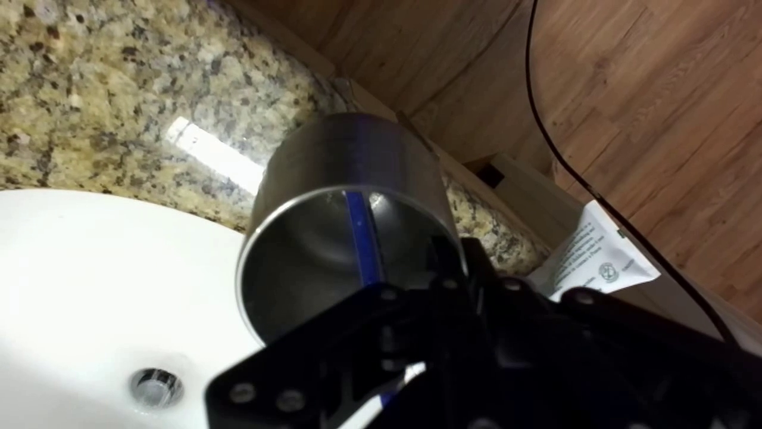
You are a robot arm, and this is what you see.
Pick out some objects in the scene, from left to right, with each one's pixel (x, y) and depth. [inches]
- white sink: [96, 291]; 15.6 in
- white tube: [597, 255]; 9.6 in

